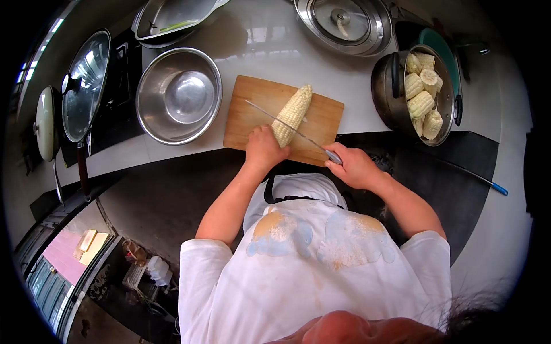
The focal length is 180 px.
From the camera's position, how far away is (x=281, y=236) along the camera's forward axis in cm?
23.8

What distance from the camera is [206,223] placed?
335 mm

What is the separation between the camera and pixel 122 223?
5.180ft

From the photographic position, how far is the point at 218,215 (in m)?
0.33

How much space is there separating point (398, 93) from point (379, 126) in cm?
21.0

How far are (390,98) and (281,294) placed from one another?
504 millimetres

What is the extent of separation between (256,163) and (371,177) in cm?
23.1

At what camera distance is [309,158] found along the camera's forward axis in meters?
0.50

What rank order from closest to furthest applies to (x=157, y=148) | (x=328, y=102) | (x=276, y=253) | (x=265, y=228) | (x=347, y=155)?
(x=276, y=253), (x=265, y=228), (x=347, y=155), (x=328, y=102), (x=157, y=148)

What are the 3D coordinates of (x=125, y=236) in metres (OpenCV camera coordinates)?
(-1.864, 0.828, 1.595)

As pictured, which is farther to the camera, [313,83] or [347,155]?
[313,83]

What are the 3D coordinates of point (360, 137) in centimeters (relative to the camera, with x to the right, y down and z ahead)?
(73.9, -28.3, 126.4)

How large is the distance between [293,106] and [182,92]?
320 mm

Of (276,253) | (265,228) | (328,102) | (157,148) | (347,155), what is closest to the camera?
(276,253)

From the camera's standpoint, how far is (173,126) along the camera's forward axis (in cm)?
40.9

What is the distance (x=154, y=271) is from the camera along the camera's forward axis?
1438 millimetres

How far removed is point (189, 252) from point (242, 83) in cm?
40.3

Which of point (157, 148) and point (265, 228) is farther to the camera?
point (157, 148)

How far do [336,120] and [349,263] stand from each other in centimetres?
38.5

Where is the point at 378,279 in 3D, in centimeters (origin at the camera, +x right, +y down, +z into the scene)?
(14.0, 13.8, 16.2)

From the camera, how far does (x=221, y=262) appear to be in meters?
0.27

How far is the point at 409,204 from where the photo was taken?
0.815ft

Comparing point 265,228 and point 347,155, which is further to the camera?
point 347,155
